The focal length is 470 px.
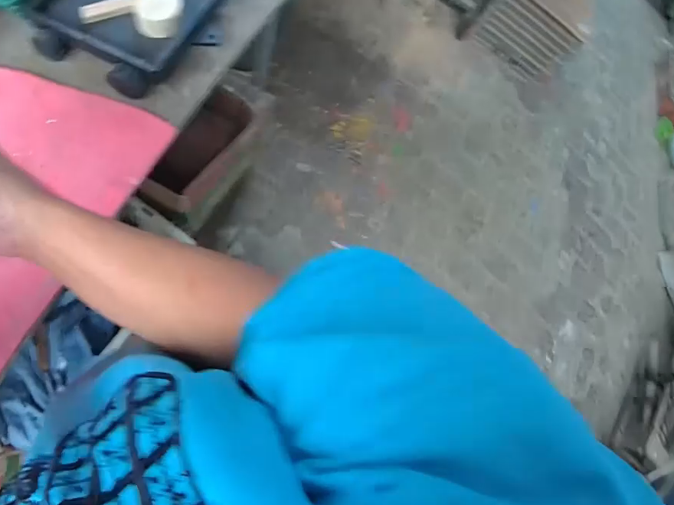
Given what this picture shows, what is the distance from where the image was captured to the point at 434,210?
142.8 centimetres

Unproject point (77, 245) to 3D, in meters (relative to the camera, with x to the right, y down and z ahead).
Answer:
(-0.153, -0.004, 0.249)

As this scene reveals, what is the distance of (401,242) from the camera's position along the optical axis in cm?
139.2

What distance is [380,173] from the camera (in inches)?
55.50

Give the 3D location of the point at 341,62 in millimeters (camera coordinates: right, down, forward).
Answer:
(41, -608, 1454)

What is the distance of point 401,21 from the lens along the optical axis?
5.066 feet

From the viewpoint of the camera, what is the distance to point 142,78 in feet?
1.78

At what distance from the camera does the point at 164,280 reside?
0.26m

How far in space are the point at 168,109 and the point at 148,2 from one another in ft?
0.50

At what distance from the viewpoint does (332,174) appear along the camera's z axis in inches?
53.40

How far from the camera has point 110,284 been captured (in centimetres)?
25.6

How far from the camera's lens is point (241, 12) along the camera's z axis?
2.072ft

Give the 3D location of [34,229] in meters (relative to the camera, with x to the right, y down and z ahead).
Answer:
(-0.181, -0.013, 0.242)

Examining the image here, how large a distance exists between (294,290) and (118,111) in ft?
1.41
